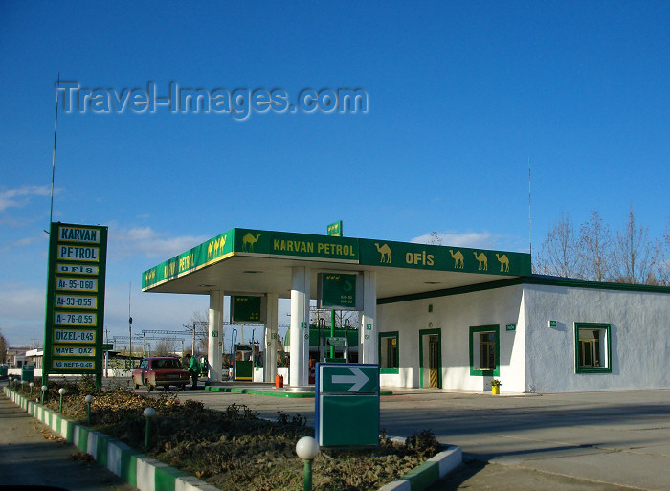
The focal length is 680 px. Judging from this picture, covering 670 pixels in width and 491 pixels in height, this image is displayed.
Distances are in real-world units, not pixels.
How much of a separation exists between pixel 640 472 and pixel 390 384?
86.9ft

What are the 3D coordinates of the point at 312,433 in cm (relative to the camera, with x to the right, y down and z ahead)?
(-32, 266, 968)

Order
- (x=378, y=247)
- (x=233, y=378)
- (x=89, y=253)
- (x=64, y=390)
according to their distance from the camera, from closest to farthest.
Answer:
(x=64, y=390) < (x=89, y=253) < (x=378, y=247) < (x=233, y=378)

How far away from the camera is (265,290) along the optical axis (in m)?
32.5

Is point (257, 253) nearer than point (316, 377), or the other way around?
point (316, 377)

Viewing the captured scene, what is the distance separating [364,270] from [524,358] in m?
7.01

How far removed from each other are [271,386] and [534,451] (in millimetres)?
21403

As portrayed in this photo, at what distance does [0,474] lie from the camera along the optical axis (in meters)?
9.02

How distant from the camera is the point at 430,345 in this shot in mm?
31750

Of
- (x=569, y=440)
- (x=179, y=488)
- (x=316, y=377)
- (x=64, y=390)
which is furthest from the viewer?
(x=64, y=390)

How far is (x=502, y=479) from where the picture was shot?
25.6ft

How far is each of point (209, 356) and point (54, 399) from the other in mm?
14475

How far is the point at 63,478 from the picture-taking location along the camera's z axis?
28.9ft

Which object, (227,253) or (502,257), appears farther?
(502,257)

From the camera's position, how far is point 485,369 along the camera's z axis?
2775 cm

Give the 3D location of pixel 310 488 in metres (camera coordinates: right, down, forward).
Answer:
(-0.20, 2.00, 5.61)

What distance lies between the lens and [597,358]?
91.8 feet

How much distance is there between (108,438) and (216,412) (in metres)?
2.20

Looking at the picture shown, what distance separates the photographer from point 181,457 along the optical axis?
7.98 metres

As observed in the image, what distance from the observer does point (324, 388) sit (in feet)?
26.1

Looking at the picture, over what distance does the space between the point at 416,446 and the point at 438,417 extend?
711cm

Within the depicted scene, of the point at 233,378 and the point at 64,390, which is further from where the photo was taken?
the point at 233,378

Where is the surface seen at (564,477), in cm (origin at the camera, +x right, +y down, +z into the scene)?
(259, 261, 772)
